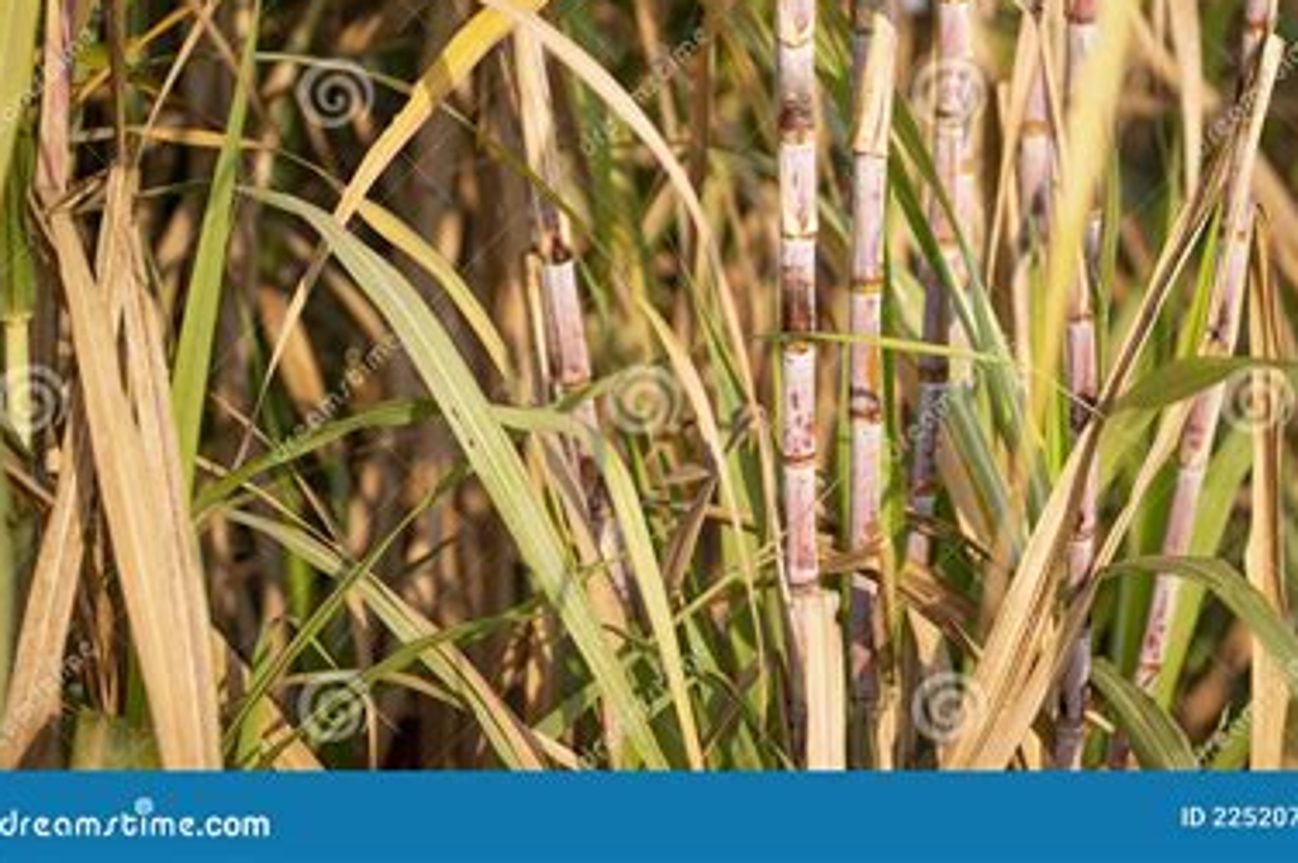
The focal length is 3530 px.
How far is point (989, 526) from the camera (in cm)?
310.3
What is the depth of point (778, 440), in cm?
298.1
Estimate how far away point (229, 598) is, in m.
3.90
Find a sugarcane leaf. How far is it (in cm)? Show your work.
Pixel: (491, 460)
Opposite edges: (291, 198), (664, 764)
Apparent span = √((664 − 291)² + (764 − 198)²) = 678 px
True span ≈ 55.0 cm
Depth = focal length × true span / apparent span = 3530 × 55.0 / 678 = 286.4 cm
